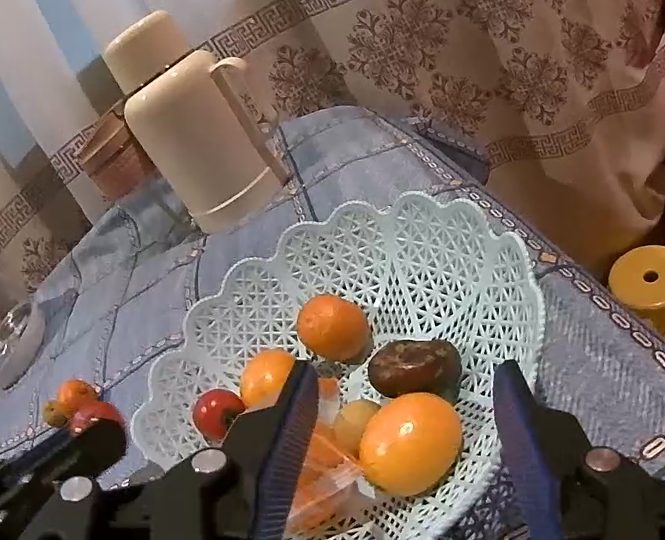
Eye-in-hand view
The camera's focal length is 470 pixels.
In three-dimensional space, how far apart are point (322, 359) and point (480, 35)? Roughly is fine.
~63 cm

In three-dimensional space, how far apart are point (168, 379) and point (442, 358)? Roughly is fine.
~16 cm

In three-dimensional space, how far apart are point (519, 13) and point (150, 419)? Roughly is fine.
~72 cm

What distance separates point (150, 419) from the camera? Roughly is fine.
~24 cm

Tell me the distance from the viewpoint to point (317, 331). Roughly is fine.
~24 cm

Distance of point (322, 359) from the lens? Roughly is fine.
~27 cm

